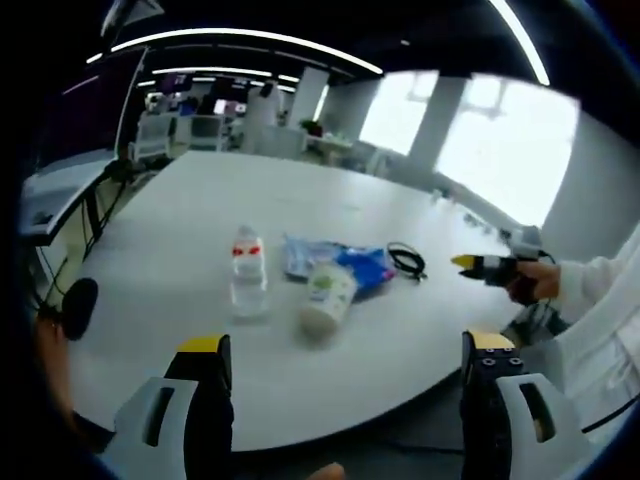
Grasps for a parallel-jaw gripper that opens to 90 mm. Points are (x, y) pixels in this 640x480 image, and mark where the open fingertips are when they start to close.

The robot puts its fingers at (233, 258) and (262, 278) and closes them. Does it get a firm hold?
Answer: No

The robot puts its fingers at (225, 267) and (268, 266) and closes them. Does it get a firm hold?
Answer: Yes

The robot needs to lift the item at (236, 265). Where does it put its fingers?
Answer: [[225, 262], [267, 262]]

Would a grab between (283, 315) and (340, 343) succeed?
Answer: No

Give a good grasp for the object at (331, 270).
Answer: [[297, 287], [356, 310]]

